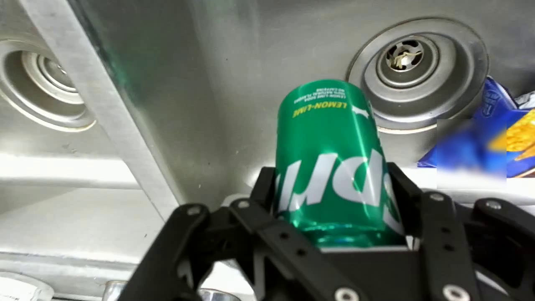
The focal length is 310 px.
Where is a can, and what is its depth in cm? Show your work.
Position in the image: (330, 137)
Edge pixels: (275, 184), (383, 156)
Size in the image = √((383 - 275)² + (184 - 156)²) = 112 px
Actual size ≈ 5.2 cm
Depth = focal length × actual size / size in the image = 310 × 5.2 / 112 = 14.4 cm
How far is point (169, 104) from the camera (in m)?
0.193
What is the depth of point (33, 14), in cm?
12.7
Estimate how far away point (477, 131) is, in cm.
24.3
